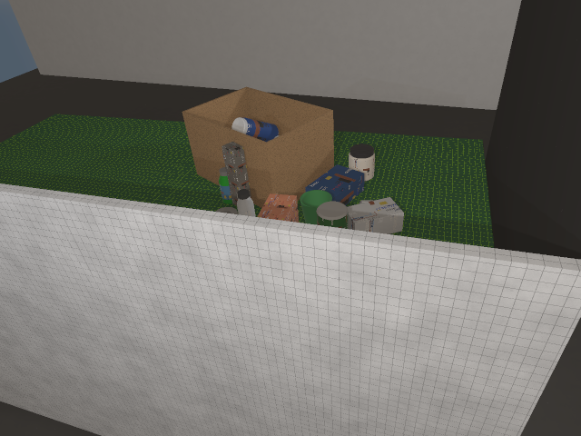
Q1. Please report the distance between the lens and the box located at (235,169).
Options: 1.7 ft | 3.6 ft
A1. 3.6 ft

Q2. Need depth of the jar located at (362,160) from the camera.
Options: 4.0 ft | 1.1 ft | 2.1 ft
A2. 4.0 ft

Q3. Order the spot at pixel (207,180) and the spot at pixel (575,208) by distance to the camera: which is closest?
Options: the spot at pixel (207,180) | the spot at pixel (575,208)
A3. the spot at pixel (575,208)

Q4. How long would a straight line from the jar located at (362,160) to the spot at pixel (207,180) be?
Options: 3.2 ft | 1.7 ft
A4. 1.7 ft

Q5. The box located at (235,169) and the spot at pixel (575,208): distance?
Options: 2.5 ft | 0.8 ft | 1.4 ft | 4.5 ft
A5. 2.5 ft

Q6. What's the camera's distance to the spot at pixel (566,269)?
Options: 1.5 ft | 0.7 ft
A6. 1.5 ft

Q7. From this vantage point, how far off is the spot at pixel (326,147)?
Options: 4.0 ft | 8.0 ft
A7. 4.0 ft

